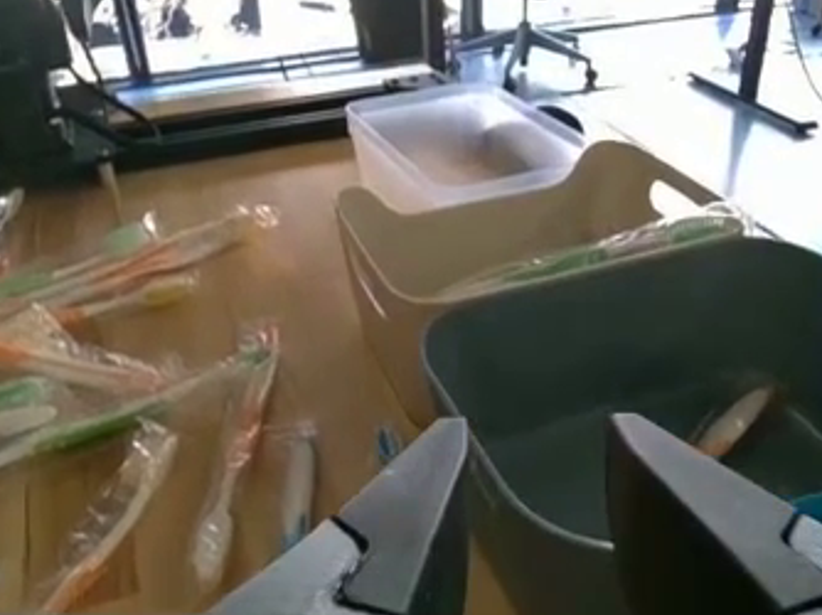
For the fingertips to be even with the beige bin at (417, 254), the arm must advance 0.370 m.
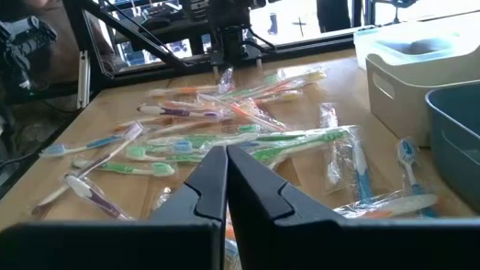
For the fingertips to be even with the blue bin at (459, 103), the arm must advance 0.190 m.
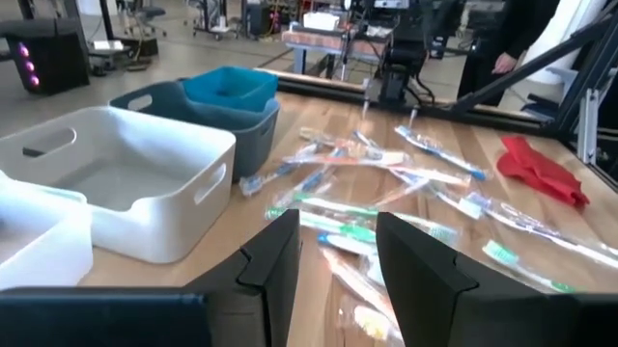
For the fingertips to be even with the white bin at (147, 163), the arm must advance 0.287 m.
